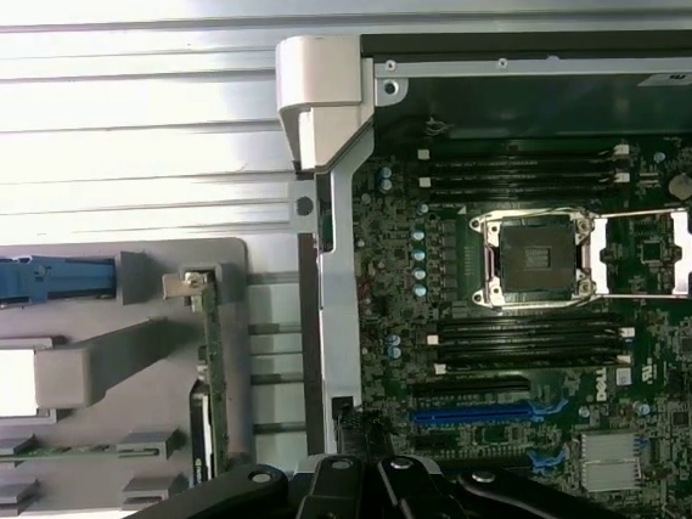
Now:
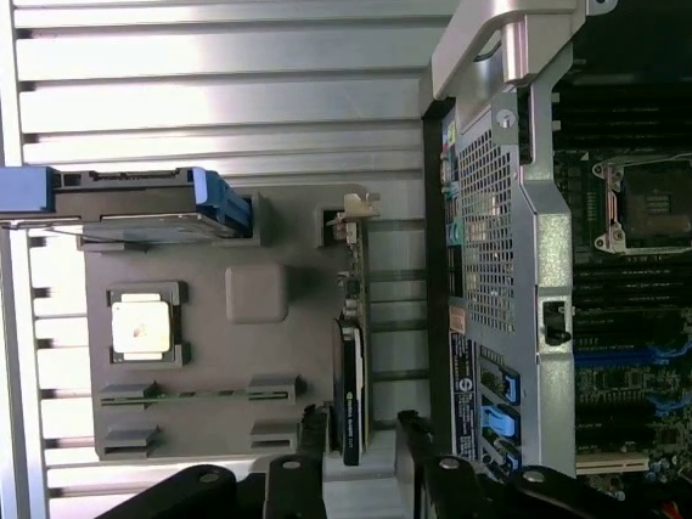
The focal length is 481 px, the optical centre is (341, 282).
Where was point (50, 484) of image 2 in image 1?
out of view
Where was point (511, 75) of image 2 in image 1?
[305, 164]
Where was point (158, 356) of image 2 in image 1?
[32, 412]
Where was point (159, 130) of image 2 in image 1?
[37, 184]
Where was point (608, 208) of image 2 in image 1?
[485, 262]
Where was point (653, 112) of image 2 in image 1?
[531, 166]
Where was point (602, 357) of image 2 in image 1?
[481, 413]
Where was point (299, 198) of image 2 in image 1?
[177, 252]
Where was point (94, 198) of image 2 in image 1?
out of view
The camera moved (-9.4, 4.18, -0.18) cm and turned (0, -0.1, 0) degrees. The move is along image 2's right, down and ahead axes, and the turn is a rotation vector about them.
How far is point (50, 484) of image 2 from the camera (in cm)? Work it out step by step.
Match in image 1: out of view, so can't triangulate
Estimated depth ≈ 37.8 cm
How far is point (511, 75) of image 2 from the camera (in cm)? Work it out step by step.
Match in image 1: (305, 164)
Lens distortion: small
Without the rotation = (305, 164) rotated by (0, 0.1, 0) degrees = (306, 164)
Parallax in x = 306 - 511 = -205 px
Pixels from centre = 306 - 341 = -35 px
Depth = (focal length · move right - pixels from centre · move ahead) / parallax = (481 · (-9.4) - (-35) · (-0.18)) / (-205) = (-4521.4 - 6.3) / (-205) = -4527.7 / (-205) = 22.1 cm
